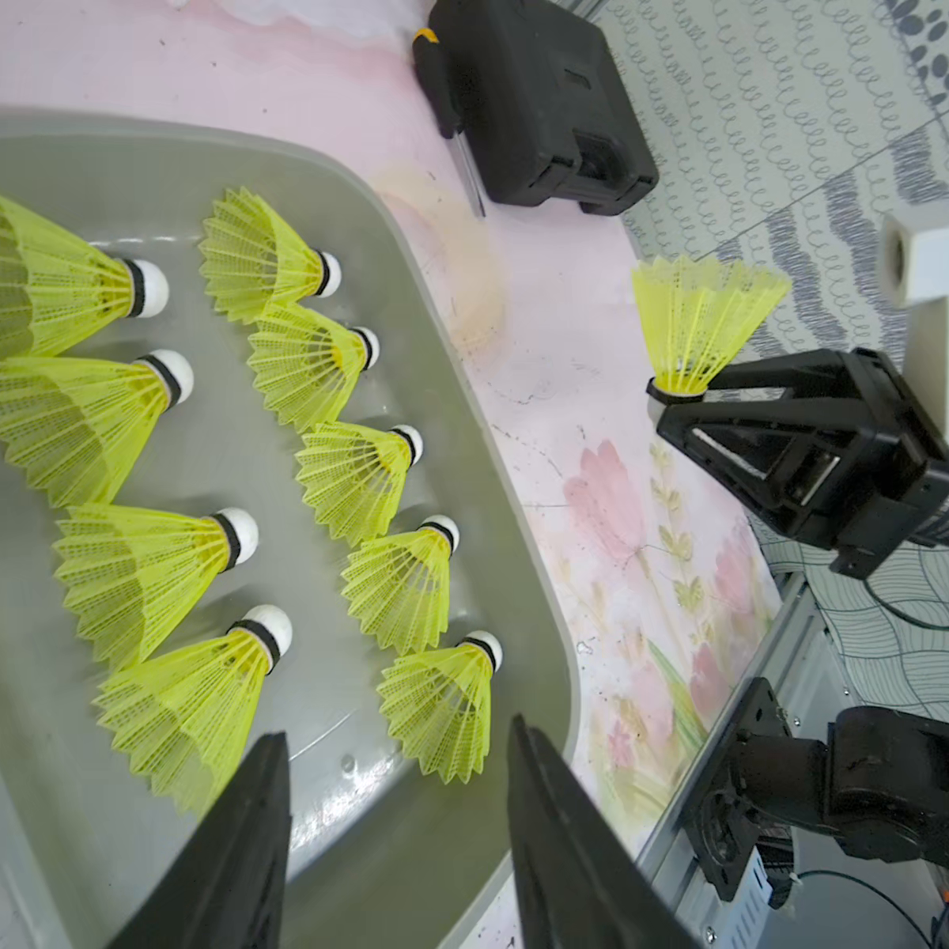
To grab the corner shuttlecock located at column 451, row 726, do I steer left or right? right
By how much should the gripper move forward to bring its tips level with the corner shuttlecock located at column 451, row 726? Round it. 14cm
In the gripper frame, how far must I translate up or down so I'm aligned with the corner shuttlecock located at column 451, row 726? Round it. down 17cm
